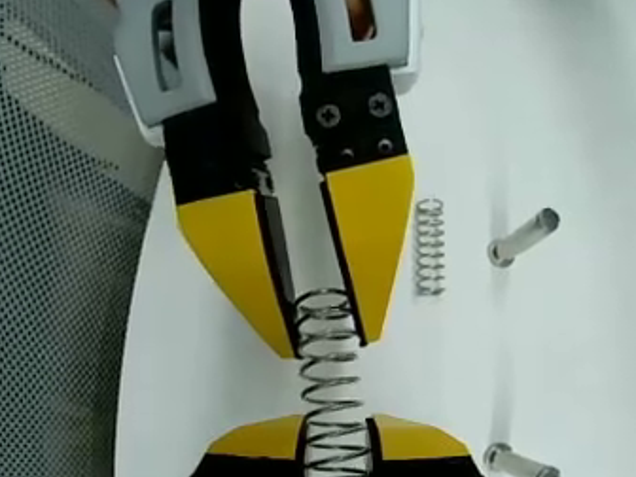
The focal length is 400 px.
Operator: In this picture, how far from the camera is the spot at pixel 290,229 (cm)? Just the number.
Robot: 22.3
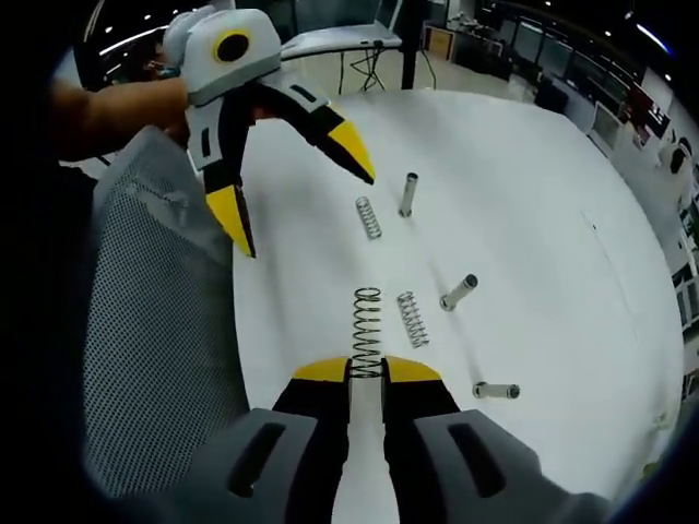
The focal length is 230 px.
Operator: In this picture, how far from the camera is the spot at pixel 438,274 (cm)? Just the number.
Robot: 22.9
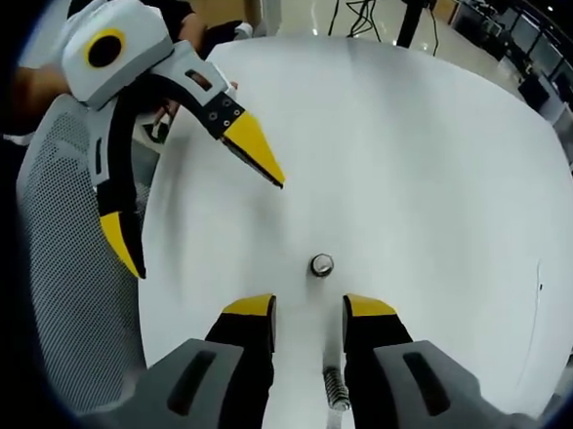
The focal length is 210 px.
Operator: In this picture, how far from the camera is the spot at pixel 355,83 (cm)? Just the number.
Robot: 23.3
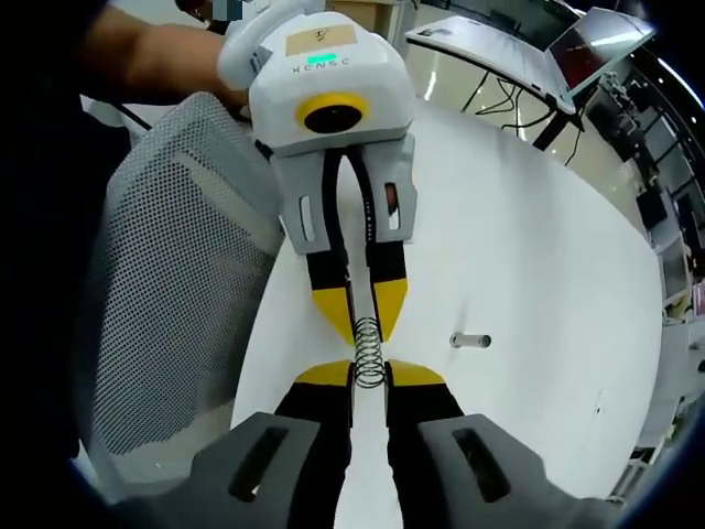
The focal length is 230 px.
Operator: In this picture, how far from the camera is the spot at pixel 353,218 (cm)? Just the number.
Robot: 25.9
